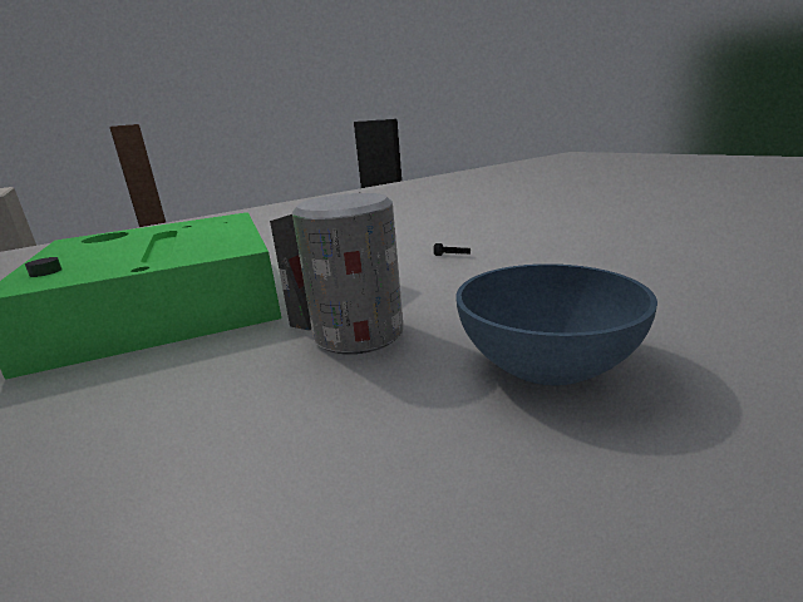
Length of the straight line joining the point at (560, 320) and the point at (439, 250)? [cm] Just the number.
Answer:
24.0
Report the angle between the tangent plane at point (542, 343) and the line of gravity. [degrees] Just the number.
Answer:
5
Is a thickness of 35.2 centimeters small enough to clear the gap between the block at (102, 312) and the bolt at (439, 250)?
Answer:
No.
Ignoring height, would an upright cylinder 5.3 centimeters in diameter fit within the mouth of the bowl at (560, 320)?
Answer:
Yes.
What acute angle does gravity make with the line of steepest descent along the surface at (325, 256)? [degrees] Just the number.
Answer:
0
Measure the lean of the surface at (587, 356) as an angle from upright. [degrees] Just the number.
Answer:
18
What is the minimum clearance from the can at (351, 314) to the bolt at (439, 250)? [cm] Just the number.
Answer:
17.7
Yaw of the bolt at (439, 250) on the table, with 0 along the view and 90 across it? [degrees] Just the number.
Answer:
63
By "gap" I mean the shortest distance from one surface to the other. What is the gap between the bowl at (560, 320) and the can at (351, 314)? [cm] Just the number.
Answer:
5.2
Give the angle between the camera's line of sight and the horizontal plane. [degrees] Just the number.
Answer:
22
